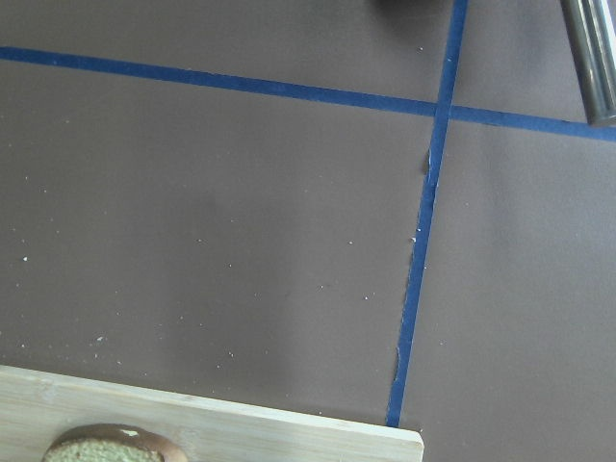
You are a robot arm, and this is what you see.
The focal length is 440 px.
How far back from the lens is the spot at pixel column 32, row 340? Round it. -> 35 cm
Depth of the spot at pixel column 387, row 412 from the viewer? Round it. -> 34 cm
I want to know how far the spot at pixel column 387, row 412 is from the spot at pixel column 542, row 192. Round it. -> 20 cm
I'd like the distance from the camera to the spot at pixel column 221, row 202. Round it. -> 34 cm
